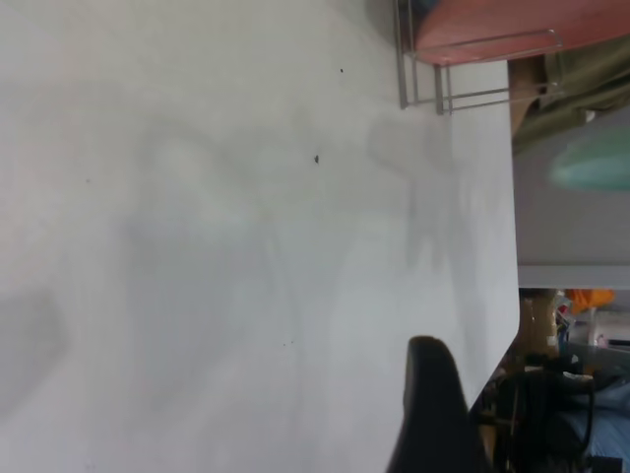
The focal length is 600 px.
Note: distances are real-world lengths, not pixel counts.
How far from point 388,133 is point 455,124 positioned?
6.28 inches

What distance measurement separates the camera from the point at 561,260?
1635 mm

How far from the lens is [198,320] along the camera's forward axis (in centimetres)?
24.6

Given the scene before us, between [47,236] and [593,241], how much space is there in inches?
63.42

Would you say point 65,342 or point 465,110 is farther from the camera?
point 465,110

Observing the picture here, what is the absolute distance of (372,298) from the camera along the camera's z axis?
1.293 ft

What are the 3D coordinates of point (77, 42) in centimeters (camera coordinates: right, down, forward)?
(-7.9, -6.5, 19.6)

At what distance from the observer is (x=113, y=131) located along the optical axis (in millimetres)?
209

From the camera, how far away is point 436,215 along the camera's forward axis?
1.670 feet

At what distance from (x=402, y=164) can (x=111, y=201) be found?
0.270m

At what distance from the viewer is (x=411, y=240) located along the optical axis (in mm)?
458

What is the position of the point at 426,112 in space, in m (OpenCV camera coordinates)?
(0.084, -0.105, 0.487)

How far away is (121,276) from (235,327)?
2.74 inches

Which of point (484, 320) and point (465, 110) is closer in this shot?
point (465, 110)

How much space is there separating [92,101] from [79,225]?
4.2cm

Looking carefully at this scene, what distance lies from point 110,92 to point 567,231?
5.175ft

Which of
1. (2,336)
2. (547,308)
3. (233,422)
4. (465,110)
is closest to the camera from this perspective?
(2,336)

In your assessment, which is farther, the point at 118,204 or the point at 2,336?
the point at 118,204

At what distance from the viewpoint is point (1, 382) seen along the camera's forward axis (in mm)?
173

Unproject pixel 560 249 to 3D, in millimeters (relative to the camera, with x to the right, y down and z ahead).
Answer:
(639, 16, 1626)

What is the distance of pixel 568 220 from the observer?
5.264ft

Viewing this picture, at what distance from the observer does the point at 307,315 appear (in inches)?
12.68

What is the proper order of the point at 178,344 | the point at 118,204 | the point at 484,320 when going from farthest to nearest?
the point at 484,320 → the point at 178,344 → the point at 118,204
